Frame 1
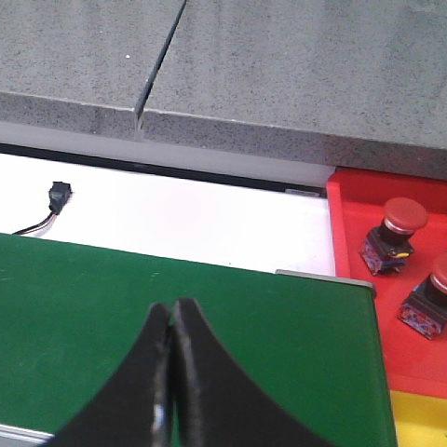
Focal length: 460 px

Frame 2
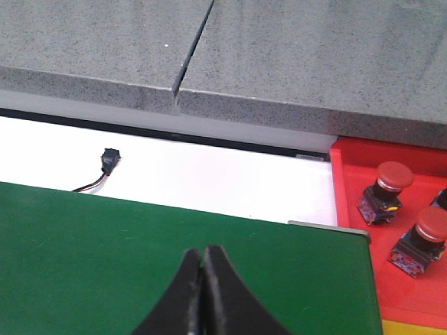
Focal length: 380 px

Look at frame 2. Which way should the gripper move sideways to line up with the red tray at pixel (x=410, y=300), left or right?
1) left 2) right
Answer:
2
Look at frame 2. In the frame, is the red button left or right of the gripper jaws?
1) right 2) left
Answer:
1
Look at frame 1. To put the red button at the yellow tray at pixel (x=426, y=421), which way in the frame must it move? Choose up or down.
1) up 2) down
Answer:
2
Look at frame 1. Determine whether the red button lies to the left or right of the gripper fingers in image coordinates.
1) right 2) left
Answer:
1
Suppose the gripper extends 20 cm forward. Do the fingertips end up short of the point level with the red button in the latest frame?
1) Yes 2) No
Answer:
1
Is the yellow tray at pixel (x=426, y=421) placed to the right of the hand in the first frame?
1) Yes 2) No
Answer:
1
